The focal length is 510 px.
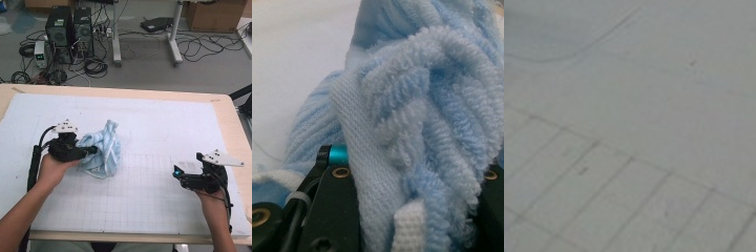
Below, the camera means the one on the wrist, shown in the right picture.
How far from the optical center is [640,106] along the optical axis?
0.241 meters

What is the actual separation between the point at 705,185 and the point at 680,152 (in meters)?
0.022

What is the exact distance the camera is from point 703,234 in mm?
179

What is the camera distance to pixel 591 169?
21.3 centimetres

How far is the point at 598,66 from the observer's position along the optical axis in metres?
0.271

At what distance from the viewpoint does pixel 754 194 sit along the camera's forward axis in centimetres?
18.9

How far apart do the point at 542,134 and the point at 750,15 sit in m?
0.140

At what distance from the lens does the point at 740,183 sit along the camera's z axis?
7.69 inches

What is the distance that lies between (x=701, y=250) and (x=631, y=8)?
0.606ft

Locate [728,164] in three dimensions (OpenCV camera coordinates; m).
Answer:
(0.041, 0.016, 0.204)

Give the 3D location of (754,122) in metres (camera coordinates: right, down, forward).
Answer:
(0.056, -0.001, 0.222)

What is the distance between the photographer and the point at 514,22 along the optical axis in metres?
0.321

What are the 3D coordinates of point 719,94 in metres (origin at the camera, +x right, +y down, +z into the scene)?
(0.043, -0.015, 0.240)

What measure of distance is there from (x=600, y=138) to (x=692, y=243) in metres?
0.071

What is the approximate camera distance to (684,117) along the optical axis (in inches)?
9.06

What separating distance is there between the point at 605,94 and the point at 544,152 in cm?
4.5

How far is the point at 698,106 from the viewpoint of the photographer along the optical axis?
236mm
